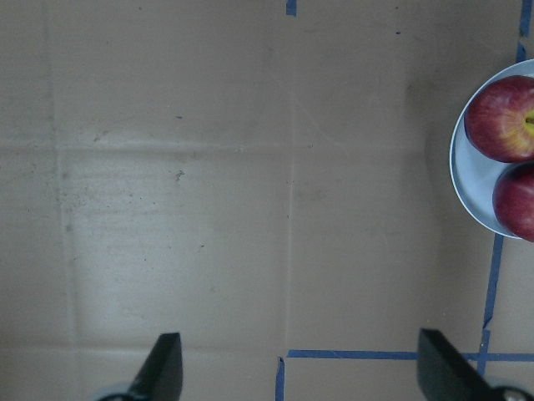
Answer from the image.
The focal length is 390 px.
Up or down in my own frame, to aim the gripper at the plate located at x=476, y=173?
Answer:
You'd move up.
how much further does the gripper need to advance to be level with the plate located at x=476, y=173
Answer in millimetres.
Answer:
That'd be 254 millimetres.
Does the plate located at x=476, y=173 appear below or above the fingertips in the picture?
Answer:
The plate located at x=476, y=173 appears above the fingertips in the picture.
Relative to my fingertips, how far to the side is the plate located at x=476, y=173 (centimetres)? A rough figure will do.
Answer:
Should be 21 centimetres to the right.
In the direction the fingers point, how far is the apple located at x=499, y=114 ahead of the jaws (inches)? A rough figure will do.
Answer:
7 inches in the pointing direction.
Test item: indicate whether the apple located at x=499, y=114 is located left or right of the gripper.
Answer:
Right!
